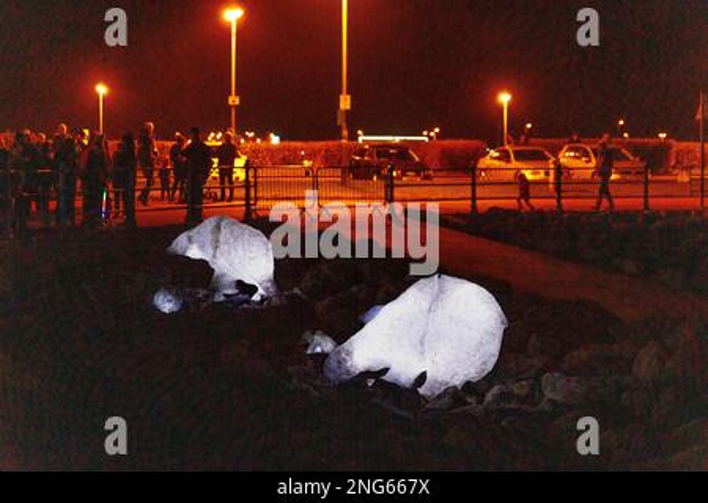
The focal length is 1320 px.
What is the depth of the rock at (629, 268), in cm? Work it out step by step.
Edge pixels: (618, 266), (638, 266)
Real size ≈ 29.6 cm
Apparent size = 638 - 618 = 20 px
Distance from the camera = focal length · real size / apparent size = 1320 · 29.6 / 20 = 1953.6 cm
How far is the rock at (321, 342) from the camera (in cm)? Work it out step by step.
Edge pixels: (304, 342), (336, 342)
Real size ≈ 34.9 cm
Apparent size = 336 - 304 = 32 px
Distance from the camera = focal length · real size / apparent size = 1320 · 34.9 / 32 = 1439.6 cm
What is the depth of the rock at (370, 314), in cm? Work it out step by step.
Edge pixels: (362, 322), (382, 304)
Real size ≈ 31.7 cm
Apparent size = √((382 - 362)² + (322 - 304)²) = 27 px
Distance from the camera = focal length · real size / apparent size = 1320 · 31.7 / 27 = 1549.8 cm
